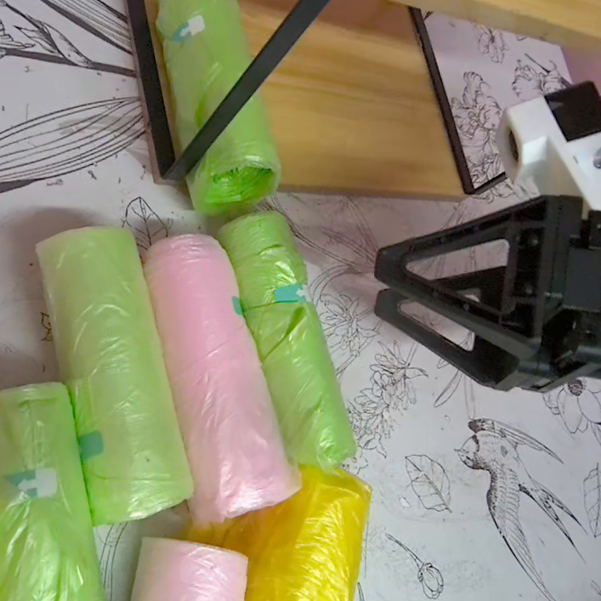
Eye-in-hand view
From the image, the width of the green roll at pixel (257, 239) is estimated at 1.6 inches.
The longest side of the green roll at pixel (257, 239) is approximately 5.6 inches.
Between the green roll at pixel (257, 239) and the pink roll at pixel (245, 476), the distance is 5.0 inches.
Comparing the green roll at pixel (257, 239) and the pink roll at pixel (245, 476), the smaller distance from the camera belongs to the pink roll.
